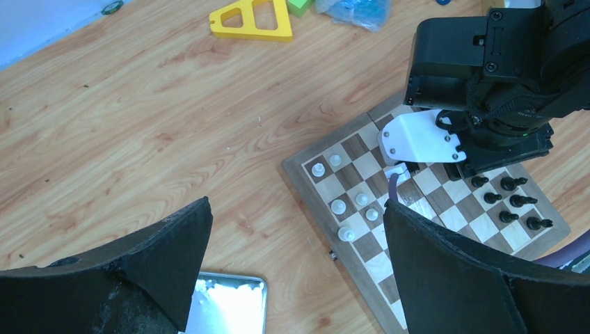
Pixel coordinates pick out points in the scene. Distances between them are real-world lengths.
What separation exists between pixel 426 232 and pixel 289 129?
1.210 ft

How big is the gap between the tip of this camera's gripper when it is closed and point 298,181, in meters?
0.266

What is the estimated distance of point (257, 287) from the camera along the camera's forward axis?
1.339 feet

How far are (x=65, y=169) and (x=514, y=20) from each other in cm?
56.1

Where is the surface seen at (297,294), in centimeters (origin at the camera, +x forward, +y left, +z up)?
(41.2, 0.4, -17.1)

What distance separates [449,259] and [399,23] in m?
0.496

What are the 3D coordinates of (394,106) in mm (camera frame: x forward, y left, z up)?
(434, -135, 91)

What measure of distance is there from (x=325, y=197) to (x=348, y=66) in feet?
0.704

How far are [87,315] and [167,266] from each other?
0.120 feet

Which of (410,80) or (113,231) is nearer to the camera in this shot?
(410,80)

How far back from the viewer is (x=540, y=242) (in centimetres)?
39.8

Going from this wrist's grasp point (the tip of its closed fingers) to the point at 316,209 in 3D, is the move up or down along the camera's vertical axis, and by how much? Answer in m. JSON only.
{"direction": "down", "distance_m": 0.036}

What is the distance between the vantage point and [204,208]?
0.137m

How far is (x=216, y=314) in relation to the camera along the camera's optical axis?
0.403 metres

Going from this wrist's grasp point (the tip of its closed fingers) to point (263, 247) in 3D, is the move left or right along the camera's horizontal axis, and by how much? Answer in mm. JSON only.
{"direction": "left", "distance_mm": 51}

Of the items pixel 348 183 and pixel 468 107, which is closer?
pixel 468 107

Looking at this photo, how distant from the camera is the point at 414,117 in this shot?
309mm

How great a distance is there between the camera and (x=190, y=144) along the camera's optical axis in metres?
0.452

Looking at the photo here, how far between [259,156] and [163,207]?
0.513 feet

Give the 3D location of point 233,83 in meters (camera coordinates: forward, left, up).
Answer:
(0.469, 0.105, 0.134)

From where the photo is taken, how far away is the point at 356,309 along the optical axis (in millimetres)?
408

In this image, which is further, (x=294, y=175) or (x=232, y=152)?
(x=232, y=152)

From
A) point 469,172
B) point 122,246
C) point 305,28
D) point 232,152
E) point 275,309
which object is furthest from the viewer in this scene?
point 305,28

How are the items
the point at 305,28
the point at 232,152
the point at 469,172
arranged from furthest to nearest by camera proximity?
1. the point at 305,28
2. the point at 232,152
3. the point at 469,172

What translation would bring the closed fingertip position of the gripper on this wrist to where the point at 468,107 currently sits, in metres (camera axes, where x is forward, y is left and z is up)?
(0.081, -0.131, 0.066)

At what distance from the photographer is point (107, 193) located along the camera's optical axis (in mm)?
439

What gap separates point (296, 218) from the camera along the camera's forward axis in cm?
43.1
